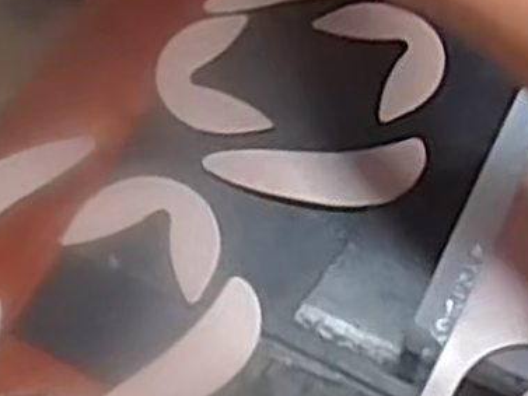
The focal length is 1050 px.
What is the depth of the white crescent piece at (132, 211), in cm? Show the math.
Edges: (82, 205), (217, 268)
Actual size ~ 6.9 cm
Size in pixels = sqrt((217 - 82)**2 + (268 - 205)**2) = 149 px
Depth = focal length * actual size / size in pixels = 1050 * 6.9 / 149 = 48.6 cm
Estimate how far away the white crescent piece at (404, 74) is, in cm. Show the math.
Edges: (343, 5), (416, 111)
Actual size ~ 6.5 cm
Size in pixels = sqrt((416 - 343)**2 + (111 - 5)**2) = 129 px
Depth = focal length * actual size / size in pixels = 1050 * 6.5 / 129 = 52.9 cm
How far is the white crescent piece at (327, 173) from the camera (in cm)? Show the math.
Edges: (205, 170), (426, 156)
Actual size ~ 10.4 cm
Size in pixels = sqrt((426 - 205)**2 + (170 - 156)**2) = 221 px
Depth = focal length * actual size / size in pixels = 1050 * 10.4 / 221 = 49.4 cm
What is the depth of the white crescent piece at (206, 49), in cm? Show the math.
Edges: (217, 15), (217, 135)
Actual size ~ 5.8 cm
Size in pixels = 135 - 15 = 120 px
Depth = focal length * actual size / size in pixels = 1050 * 5.8 / 120 = 50.8 cm
